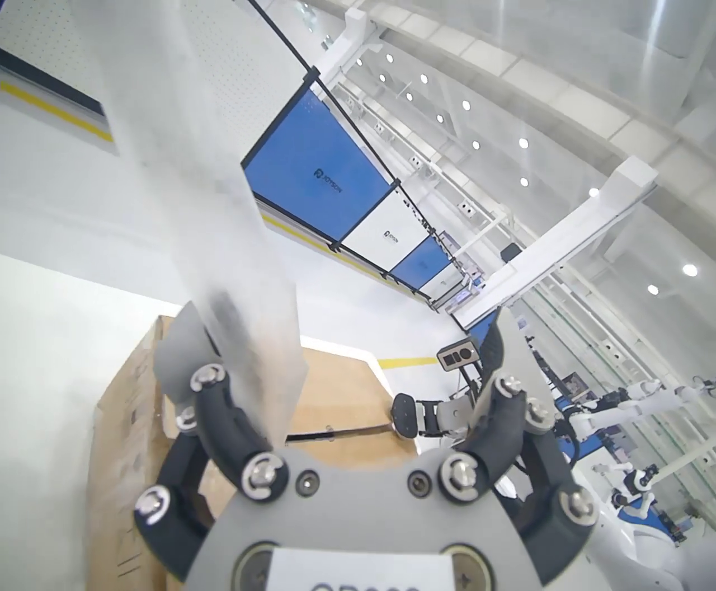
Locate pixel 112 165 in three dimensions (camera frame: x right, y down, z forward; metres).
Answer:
(-1.388, -0.718, 1.382)

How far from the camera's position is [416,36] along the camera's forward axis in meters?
5.450

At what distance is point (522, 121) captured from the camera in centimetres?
536.3

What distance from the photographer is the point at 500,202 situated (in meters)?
6.269

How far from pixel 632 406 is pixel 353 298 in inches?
88.84

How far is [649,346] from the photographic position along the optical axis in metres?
4.961

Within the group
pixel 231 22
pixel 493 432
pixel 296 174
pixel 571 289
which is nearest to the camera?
pixel 493 432

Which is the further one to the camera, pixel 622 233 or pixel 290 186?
pixel 622 233

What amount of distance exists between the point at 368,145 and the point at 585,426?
2.835 m

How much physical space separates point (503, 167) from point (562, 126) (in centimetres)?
146.6

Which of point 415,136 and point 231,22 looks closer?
point 231,22

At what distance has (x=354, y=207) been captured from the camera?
3.019 metres

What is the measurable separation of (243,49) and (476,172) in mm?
6128

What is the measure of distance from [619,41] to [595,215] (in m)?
2.658

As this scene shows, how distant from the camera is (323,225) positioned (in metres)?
3.016

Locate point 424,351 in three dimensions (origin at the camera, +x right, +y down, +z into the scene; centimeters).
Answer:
(78.6, 72.0, 346.8)

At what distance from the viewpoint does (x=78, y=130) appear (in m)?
1.323

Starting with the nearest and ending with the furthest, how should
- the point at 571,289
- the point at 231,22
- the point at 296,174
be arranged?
1. the point at 231,22
2. the point at 296,174
3. the point at 571,289

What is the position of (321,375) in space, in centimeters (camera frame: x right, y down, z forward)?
(-5.4, 10.0, 33.8)

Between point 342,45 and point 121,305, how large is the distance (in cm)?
662.0

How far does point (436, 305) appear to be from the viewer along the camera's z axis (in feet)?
19.842

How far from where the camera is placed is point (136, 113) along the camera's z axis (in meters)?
0.062
